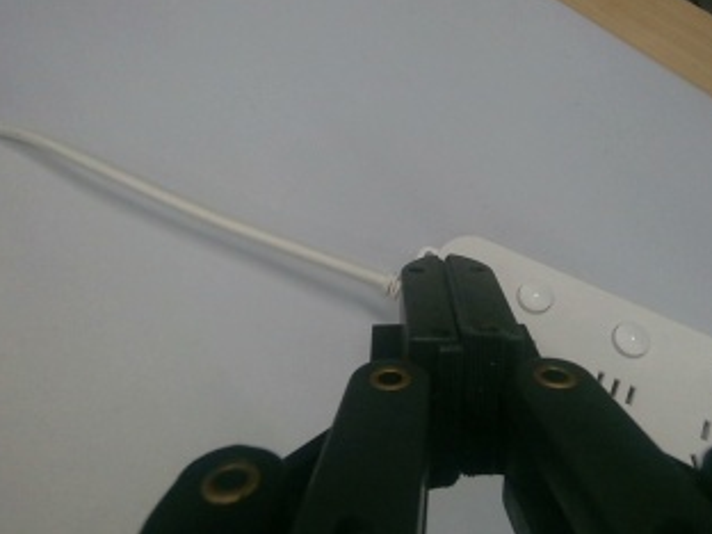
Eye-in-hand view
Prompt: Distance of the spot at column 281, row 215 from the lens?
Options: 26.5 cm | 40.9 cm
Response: 26.5 cm

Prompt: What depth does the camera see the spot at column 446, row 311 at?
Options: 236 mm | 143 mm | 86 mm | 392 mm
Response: 86 mm

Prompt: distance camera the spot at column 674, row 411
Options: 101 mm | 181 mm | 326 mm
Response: 181 mm

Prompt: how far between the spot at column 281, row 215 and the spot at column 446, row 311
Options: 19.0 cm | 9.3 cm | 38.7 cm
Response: 19.0 cm

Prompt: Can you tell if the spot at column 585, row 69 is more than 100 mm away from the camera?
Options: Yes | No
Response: Yes

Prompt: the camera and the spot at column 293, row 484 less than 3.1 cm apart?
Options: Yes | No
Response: No

